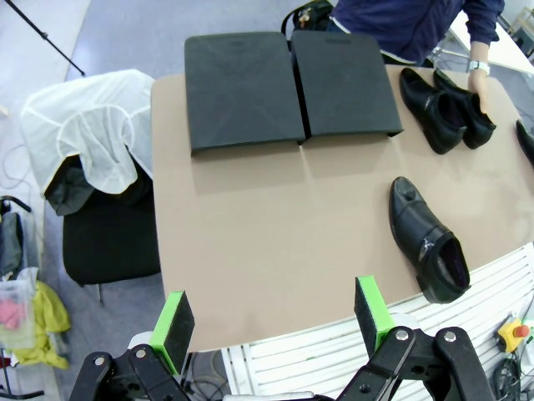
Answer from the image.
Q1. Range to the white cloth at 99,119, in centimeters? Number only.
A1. 85.6

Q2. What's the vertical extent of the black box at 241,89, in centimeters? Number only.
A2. 12.0

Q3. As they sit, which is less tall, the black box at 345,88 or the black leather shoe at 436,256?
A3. black leather shoe

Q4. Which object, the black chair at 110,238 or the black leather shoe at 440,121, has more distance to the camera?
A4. black chair

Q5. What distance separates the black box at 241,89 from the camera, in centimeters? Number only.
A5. 54.8

